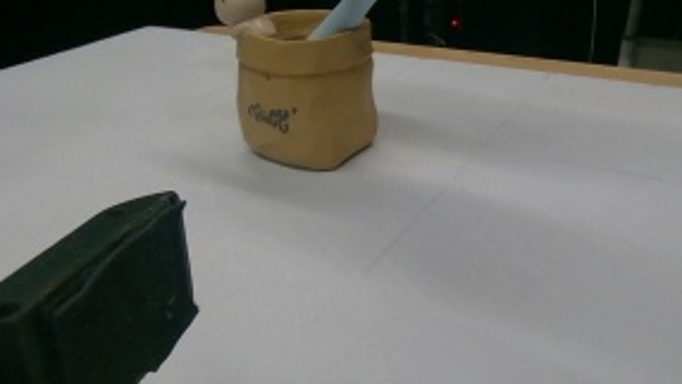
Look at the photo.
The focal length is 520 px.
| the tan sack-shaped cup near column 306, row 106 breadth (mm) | 75 |
